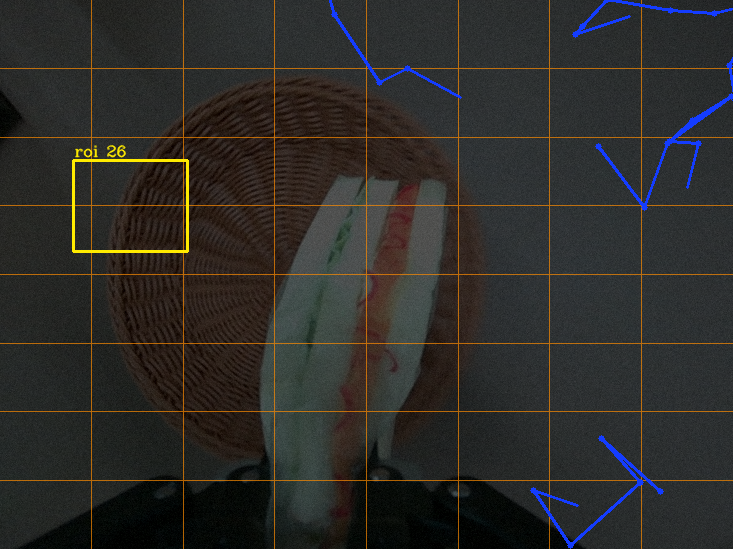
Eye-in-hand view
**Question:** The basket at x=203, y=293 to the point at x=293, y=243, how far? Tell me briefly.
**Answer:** Estimated: 91 millimeters.

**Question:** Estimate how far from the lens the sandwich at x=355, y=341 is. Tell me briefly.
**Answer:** Looks like 140 millimeters.

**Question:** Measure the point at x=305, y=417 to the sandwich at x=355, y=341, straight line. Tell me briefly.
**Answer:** Roughly 26 millimeters.

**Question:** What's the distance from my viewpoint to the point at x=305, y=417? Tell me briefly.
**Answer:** 128 millimeters, roughly.

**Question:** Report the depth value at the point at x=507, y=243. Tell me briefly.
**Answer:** Approximately 365 millimeters.

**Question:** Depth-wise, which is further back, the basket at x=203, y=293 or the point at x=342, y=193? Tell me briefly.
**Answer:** The basket at x=203, y=293 sits farther back.

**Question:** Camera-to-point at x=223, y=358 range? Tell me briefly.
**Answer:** Roughly 398 millimeters.

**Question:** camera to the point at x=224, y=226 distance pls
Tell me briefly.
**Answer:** It's about 395 millimeters away.

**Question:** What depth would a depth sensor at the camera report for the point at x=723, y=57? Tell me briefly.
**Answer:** Around 336 millimeters.

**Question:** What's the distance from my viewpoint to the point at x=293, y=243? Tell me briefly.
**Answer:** It's roughly 385 millimeters from the lens.

